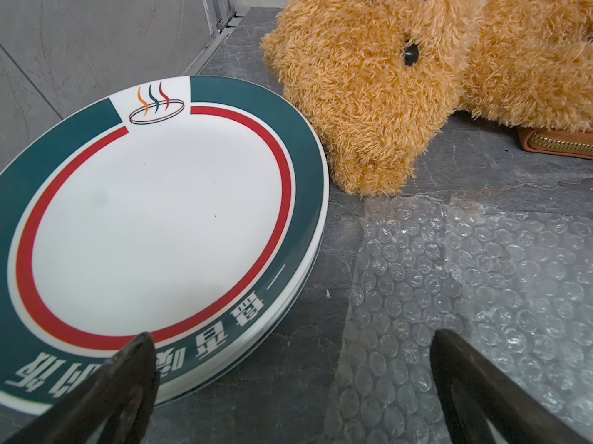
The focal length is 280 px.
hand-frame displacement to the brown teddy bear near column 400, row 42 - 58 millimetres right, 92 millimetres up and 110 millimetres forward.
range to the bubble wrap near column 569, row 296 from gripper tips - 152 millimetres.
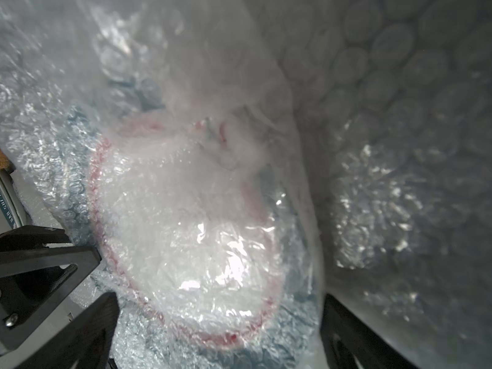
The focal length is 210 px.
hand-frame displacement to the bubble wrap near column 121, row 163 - 65 millimetres left, 41 millimetres up and 59 millimetres forward.
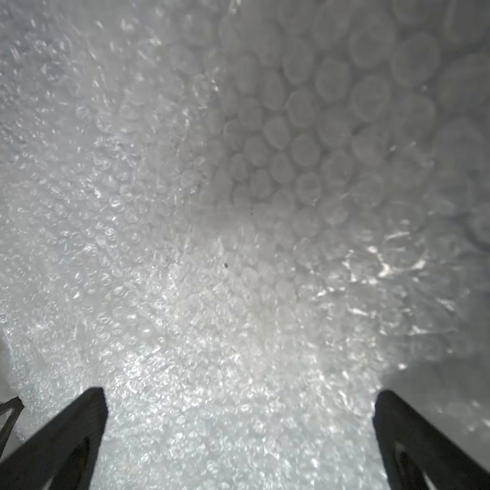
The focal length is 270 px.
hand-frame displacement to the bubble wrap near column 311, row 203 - 23 millimetres right, 56 millimetres up and 34 millimetres forward.
